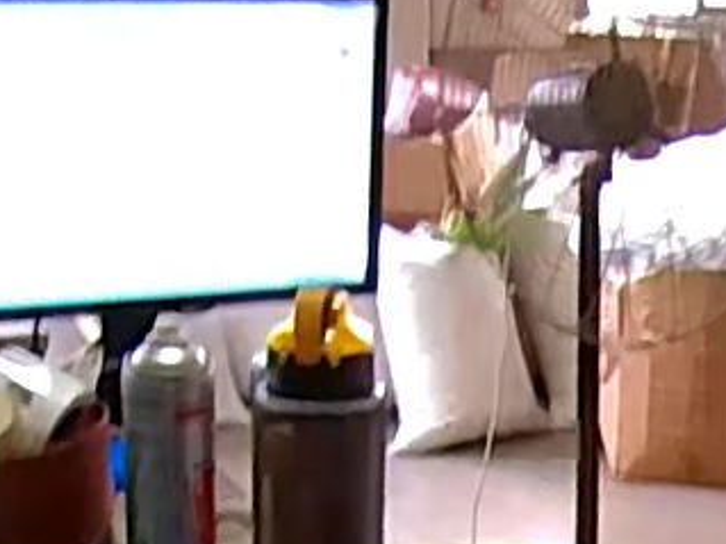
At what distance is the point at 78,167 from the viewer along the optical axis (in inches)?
42.84

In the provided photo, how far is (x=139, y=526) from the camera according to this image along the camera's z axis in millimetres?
895

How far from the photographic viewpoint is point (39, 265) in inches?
43.20

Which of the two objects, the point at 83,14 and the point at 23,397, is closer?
the point at 23,397

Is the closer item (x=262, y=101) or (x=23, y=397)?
(x=23, y=397)

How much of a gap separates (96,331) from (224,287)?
0.435ft

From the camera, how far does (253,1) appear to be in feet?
3.600

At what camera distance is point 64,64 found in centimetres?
104.0

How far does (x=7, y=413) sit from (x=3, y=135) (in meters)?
0.254

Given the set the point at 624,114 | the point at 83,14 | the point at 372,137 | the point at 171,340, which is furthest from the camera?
the point at 624,114

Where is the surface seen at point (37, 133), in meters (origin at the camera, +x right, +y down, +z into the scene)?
(-0.266, -0.114, 1.054)

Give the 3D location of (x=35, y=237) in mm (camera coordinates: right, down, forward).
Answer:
(-277, -29, 1089)

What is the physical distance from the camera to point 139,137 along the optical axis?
1108 millimetres

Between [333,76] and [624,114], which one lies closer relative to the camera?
[333,76]

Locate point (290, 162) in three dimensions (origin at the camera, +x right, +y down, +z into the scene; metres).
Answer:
(-0.065, -0.097, 1.163)

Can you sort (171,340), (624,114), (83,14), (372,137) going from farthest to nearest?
(624,114), (372,137), (83,14), (171,340)

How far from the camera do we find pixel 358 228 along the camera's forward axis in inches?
46.74

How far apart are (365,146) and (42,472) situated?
0.422 meters

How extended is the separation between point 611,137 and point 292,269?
0.965 meters

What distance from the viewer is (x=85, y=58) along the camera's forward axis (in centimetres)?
105.0

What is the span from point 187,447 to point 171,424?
0.068 feet

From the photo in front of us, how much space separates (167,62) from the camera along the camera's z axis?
1092 mm

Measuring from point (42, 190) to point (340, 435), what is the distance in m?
0.461
